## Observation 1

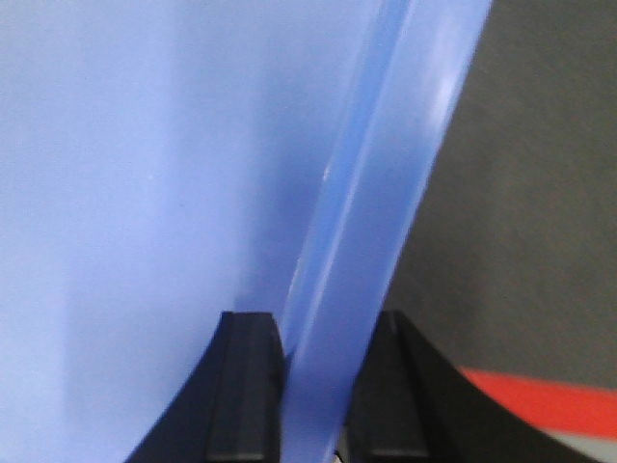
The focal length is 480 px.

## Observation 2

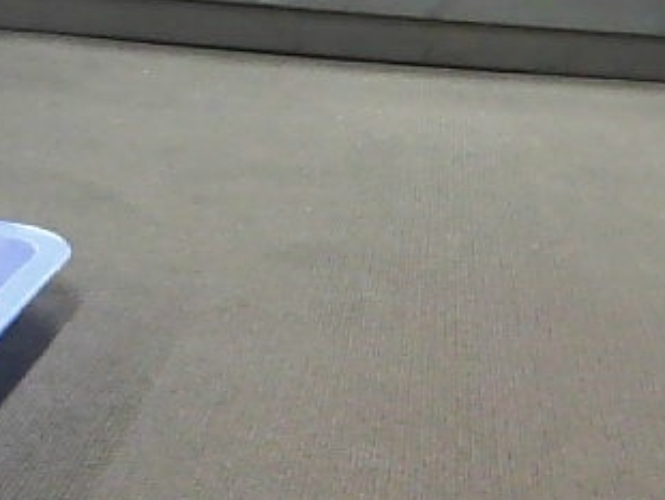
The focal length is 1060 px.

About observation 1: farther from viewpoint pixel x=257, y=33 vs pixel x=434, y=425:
Pixel x=257, y=33
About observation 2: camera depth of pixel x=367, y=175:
69.2cm
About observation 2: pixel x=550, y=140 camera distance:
77.6cm
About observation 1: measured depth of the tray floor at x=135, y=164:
13.8cm
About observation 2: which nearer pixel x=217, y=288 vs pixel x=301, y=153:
Pixel x=217, y=288
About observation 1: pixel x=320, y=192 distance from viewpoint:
13.9cm
